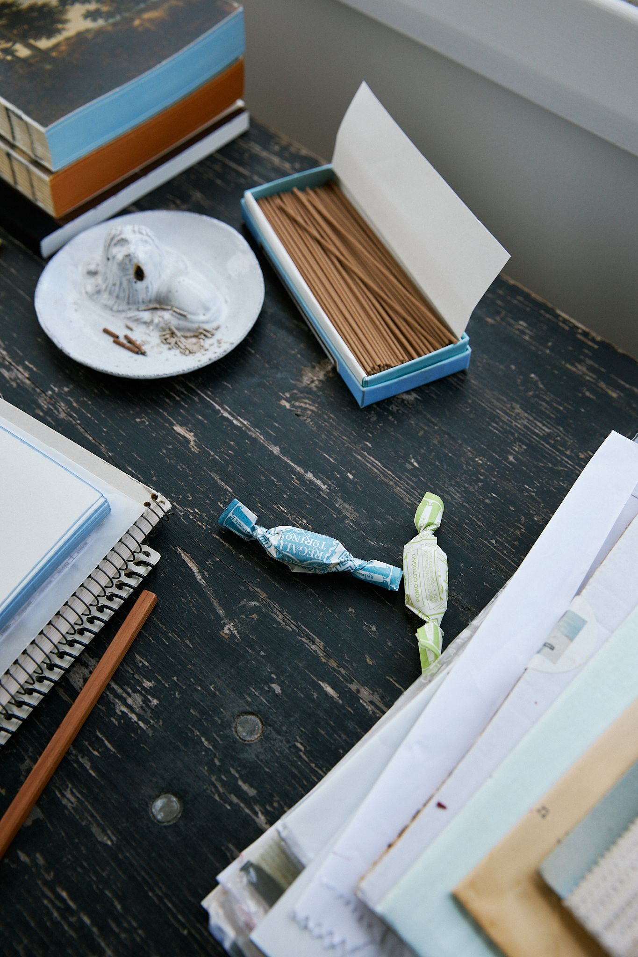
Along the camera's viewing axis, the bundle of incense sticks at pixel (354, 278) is 0.52 m out.
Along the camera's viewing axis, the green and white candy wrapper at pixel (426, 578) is 0.44 m out.
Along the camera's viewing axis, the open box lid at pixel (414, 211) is 0.50 m out.
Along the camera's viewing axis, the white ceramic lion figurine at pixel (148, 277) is 0.50 m out.
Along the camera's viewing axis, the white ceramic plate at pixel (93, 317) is 0.50 m out.
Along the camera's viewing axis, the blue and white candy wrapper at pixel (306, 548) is 0.44 m out.
